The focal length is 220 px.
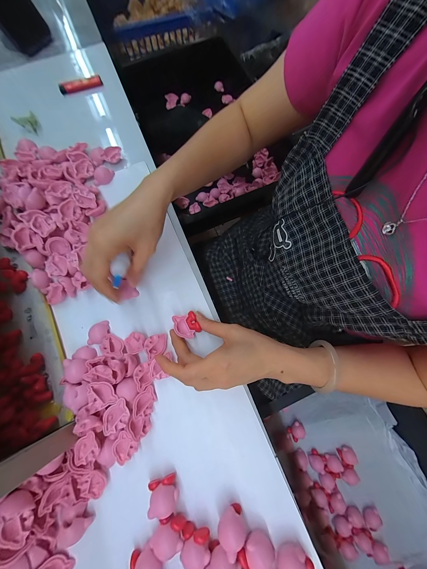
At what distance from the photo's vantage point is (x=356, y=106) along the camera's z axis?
0.192 metres

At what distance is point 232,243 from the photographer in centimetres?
46.7

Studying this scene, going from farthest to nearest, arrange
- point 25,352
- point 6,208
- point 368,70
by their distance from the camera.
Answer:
point 6,208, point 25,352, point 368,70

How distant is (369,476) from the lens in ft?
1.611

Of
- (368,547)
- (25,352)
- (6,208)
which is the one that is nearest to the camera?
(25,352)

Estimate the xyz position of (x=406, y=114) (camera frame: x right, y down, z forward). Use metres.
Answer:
(0.144, -0.127, 0.162)

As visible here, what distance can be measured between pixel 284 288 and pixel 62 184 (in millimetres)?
375

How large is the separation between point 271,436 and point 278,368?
1.120 feet

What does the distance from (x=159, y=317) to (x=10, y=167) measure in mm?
358

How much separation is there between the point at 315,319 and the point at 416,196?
0.176 meters

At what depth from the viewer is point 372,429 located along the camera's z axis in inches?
19.47

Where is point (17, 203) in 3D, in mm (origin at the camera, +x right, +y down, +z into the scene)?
(-290, -119, 323)

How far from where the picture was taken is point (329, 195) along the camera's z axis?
22.6 cm

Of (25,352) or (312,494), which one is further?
(312,494)

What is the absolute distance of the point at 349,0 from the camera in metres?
0.175

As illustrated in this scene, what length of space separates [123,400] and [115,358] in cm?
5.2

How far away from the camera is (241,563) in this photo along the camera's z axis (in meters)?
0.222

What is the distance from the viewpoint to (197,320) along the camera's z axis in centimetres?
29.4

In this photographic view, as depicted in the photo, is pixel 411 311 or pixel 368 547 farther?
pixel 368 547

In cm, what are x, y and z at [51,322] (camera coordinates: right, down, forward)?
(-22.6, 5.3, 30.3)

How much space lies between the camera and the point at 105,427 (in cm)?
25.4

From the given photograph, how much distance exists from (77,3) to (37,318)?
0.761m

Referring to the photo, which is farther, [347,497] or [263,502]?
[347,497]
